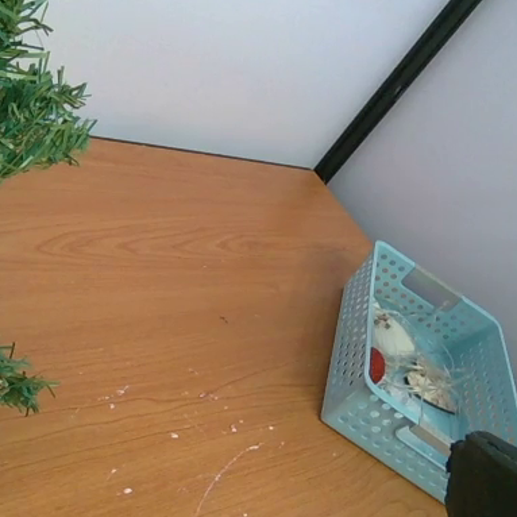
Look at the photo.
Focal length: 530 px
Question: Hey, is the scratch at (220, 474) off to the left of your fingertips? Answer yes or no.
Answer: No

Question: fingertips short of the scratch at (220, 474) after moving the gripper 0.2 m forward? Answer yes or no.
Answer: Yes

Question: Which vertical image direction should the gripper follow to keep its distance from the scratch at (220, 474)?
Answer: Up

